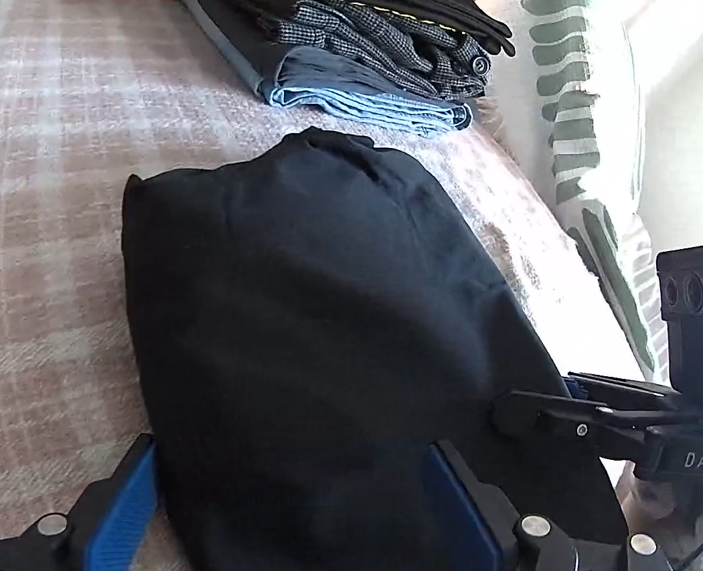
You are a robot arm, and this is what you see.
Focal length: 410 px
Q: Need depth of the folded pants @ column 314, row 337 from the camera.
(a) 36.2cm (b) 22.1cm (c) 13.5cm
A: c
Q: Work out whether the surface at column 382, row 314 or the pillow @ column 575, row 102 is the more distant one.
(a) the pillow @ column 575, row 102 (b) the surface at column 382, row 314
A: a
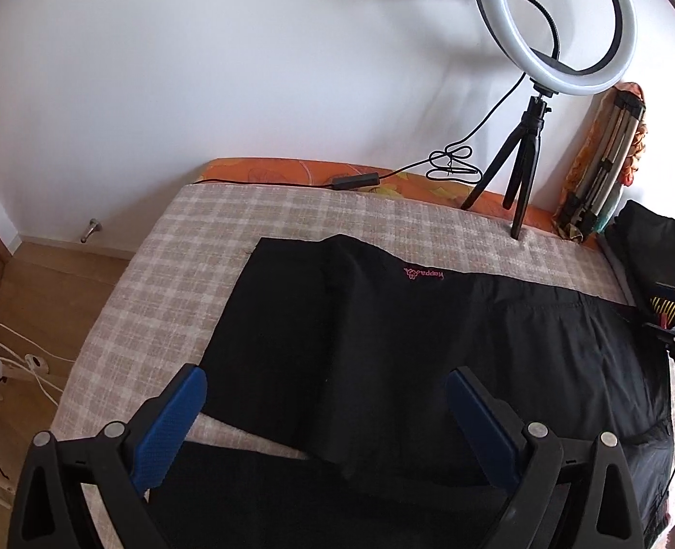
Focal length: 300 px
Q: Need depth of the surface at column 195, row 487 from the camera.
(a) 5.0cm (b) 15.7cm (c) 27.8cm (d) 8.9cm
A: b
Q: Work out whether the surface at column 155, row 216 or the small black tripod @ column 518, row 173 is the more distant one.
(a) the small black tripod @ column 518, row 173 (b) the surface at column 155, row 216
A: b
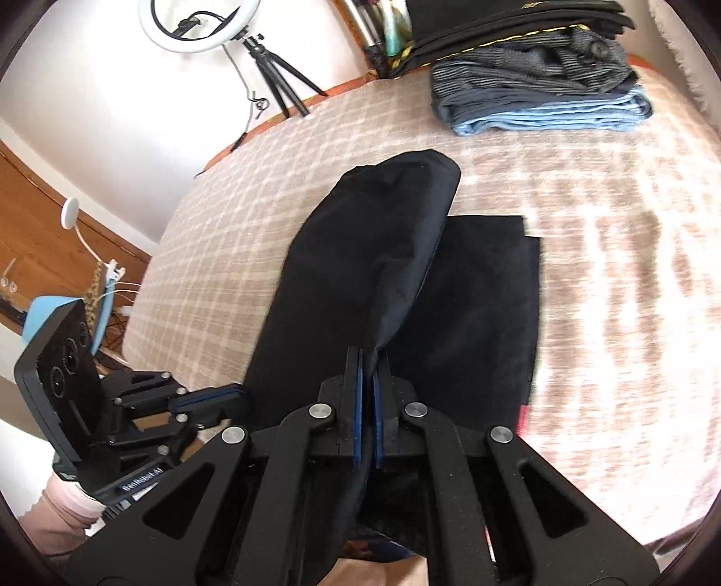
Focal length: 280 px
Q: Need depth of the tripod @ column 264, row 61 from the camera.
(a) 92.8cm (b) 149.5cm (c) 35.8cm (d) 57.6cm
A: c
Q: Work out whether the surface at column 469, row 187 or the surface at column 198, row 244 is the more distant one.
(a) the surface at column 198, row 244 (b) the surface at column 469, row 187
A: a
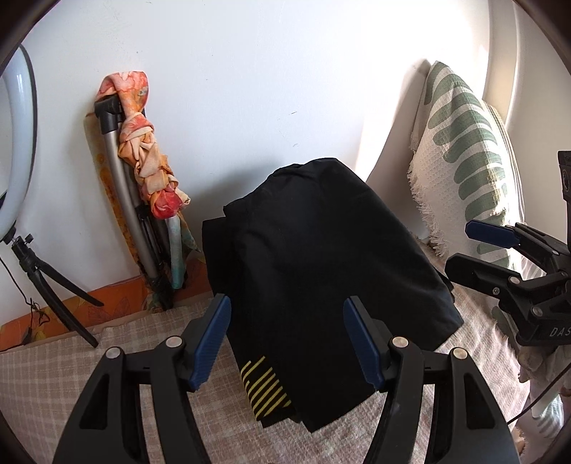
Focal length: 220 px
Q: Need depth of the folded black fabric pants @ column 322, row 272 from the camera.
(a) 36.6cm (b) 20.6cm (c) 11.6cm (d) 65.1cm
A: b
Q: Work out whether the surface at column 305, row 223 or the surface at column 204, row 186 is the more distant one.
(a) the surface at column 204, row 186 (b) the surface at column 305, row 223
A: a
